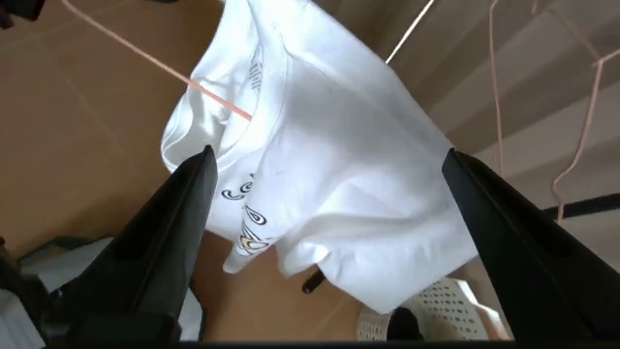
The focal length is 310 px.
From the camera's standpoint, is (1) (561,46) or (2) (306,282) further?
(2) (306,282)

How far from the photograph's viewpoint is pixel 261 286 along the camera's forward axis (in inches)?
48.52

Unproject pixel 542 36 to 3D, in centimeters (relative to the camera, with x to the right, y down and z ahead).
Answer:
(49.3, -29.4, 64.8)

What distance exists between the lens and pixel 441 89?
915mm

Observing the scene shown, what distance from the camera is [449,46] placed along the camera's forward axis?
32.06 inches

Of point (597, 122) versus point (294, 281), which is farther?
point (294, 281)

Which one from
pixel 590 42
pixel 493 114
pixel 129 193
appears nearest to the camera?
pixel 590 42

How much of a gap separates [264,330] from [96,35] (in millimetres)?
1358

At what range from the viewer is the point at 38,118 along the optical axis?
109.5 cm

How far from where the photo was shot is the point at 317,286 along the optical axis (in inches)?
50.25

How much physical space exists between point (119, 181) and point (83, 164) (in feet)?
0.443

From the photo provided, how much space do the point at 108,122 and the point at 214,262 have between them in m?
0.666

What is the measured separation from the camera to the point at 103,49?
4.059 ft

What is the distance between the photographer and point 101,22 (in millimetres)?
1268

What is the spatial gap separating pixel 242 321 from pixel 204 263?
267mm

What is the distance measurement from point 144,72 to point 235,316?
104.1 cm

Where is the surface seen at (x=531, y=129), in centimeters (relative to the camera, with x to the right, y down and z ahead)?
(56.6, -11.7, 78.2)

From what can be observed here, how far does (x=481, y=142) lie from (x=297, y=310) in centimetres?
91.4

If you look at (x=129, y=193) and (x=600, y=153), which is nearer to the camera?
(x=600, y=153)

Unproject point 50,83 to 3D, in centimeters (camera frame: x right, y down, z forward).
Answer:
(-95.7, -34.1, 114.1)

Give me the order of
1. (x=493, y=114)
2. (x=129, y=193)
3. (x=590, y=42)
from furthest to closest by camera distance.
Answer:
(x=129, y=193) → (x=493, y=114) → (x=590, y=42)

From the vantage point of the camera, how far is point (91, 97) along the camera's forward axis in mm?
1175

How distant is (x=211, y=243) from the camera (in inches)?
47.70
